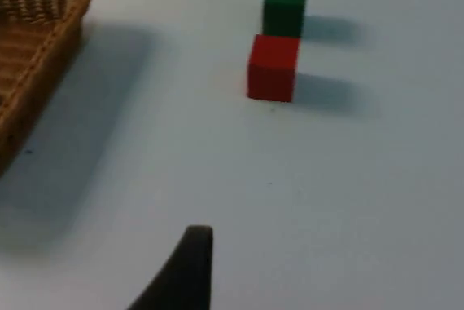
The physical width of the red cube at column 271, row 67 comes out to 4.7cm.
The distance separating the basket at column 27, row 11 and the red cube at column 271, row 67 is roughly 33.2cm.
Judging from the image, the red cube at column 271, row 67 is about 6.7cm long.
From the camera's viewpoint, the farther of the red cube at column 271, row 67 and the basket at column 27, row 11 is the basket.
